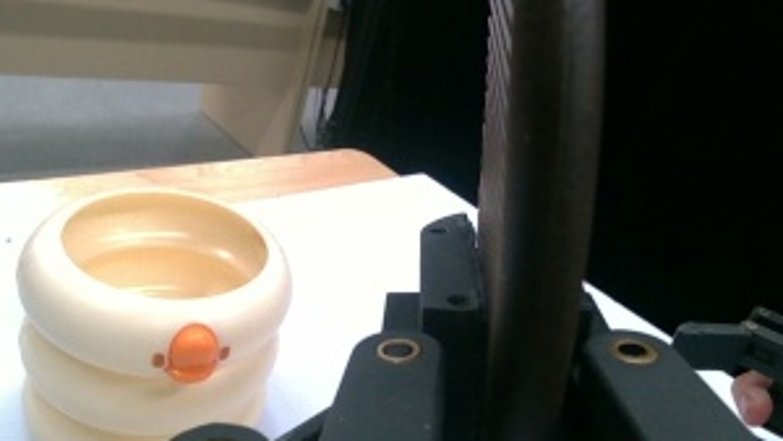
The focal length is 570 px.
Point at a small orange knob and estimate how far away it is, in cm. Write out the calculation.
Pixel: (194, 345)
Opposite edges: (191, 324), (191, 382)
Size in pixels = 382 - 324 = 58 px
Actual size: about 2.1 cm
Depth = focal length * actual size / size in pixels = 570 * 2.1 / 58 = 20.6 cm
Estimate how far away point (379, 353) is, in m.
0.077
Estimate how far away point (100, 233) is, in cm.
24.2
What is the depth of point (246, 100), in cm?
197.0
